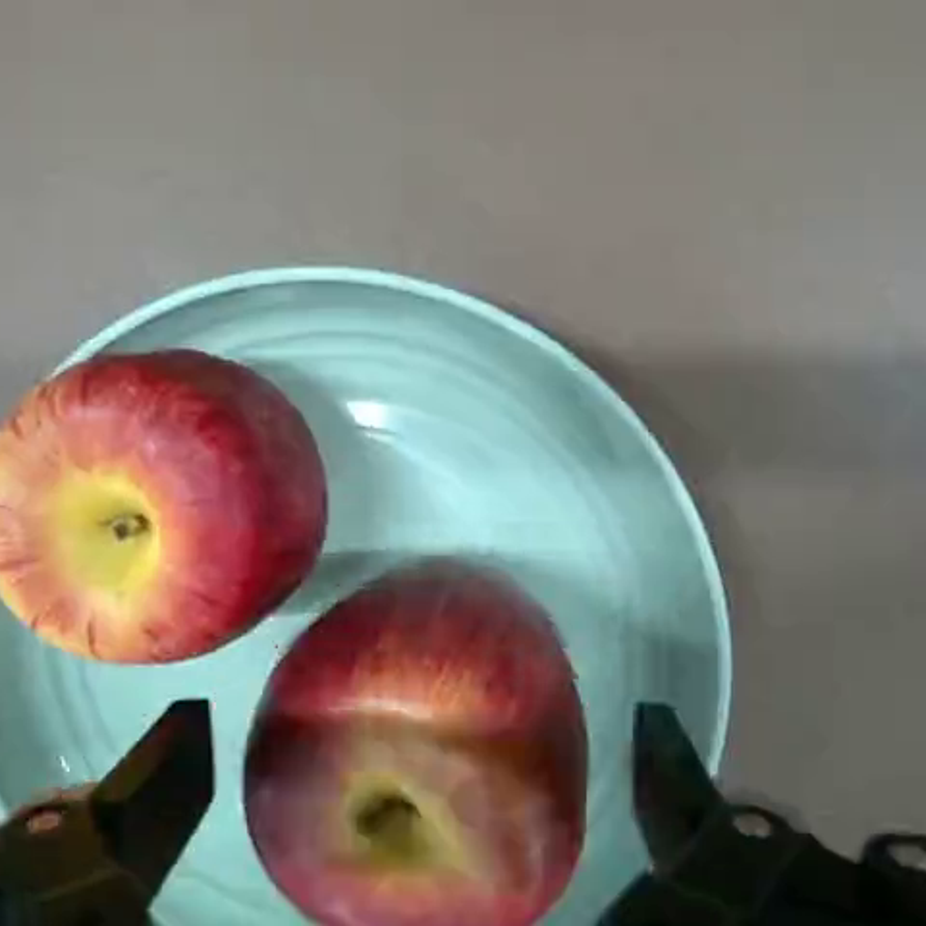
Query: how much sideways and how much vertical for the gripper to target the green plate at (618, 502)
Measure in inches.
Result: 1.8 in right; 1.6 in up
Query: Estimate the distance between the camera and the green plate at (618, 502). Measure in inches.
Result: ~7.2 in
